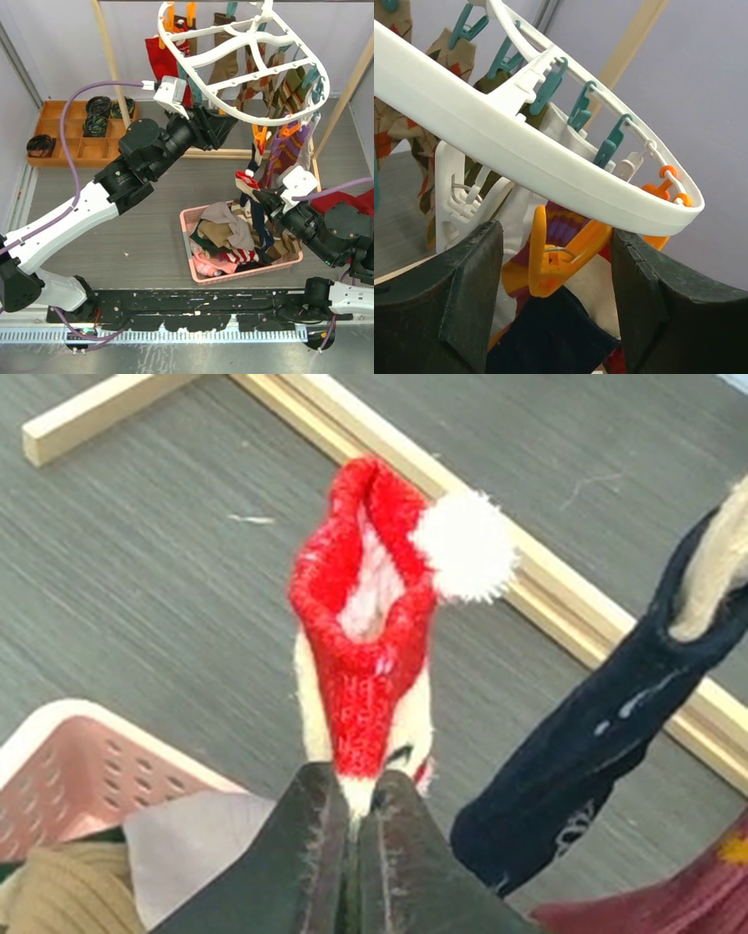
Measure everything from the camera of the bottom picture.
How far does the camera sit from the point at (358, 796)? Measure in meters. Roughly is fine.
0.13 m
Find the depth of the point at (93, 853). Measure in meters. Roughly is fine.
0.38 m
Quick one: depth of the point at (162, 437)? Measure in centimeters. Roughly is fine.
63 cm
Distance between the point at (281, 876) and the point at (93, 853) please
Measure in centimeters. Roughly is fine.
29 cm
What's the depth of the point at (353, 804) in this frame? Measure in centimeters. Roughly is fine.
13 cm
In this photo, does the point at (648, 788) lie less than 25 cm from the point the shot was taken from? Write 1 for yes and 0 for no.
0
